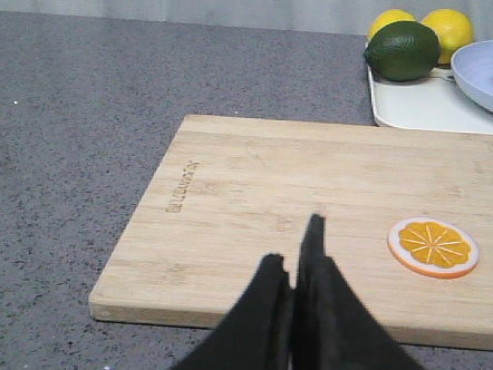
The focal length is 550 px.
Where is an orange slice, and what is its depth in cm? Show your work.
Location: (429, 245)
Opposite edges: (389, 233), (477, 262)
Size in pixels = √((477 - 389)² + (262 - 233)²) = 93 px
Physical size ≈ 5.8 cm
Distance from the camera = focal length × physical size / size in pixels = 550 × 5.8 / 93 = 34.3 cm
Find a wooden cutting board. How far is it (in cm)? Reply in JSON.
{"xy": [237, 188], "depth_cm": 40.9}
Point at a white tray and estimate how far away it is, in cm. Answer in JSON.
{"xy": [432, 105], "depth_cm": 59.0}
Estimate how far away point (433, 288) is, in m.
0.330
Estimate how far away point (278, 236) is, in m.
0.364
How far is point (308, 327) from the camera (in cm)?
10.2
